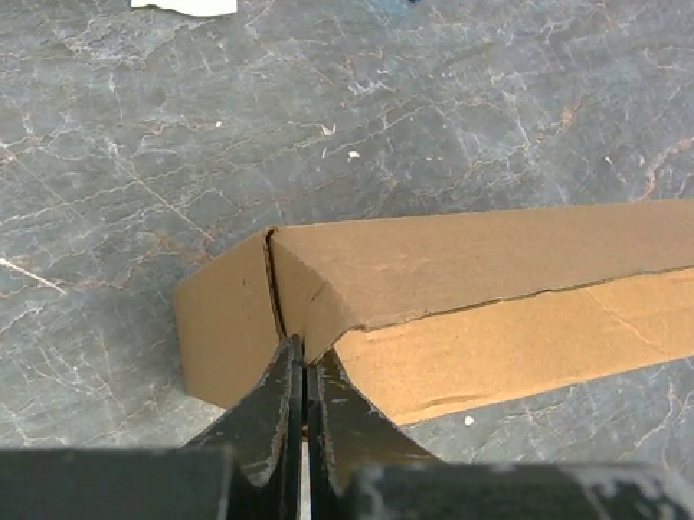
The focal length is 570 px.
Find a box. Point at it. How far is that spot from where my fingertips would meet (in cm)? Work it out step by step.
Where the fingertips would meet: pixel (305, 354), depth: about 14.9 cm
Box: pixel (588, 307), depth: about 22.6 cm
Forward = object depth - fingertip depth = 22.6 - 14.9 = 7.7 cm
Right of the fingertips: about 11.3 cm
Down from the fingertips: about -0.9 cm
Distance = sqrt(forward^2 + right^2 + down^2) = sqrt(7.7^2 + 11.3^2 + (-0.9)^2) = 13.7 cm
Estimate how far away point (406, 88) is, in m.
0.43
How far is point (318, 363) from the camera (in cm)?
12.5
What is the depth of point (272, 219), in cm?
36.3
